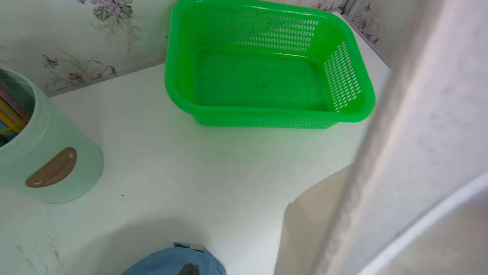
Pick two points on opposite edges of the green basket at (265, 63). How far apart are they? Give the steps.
Actual size ~ 37.5 cm
Edge pixels: (167, 55), (368, 76)
Size in pixels = sqrt((368 - 167)**2 + (76 - 55)**2) = 202 px
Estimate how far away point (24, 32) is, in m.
0.331
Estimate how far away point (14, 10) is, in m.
0.307
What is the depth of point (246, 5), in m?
0.442
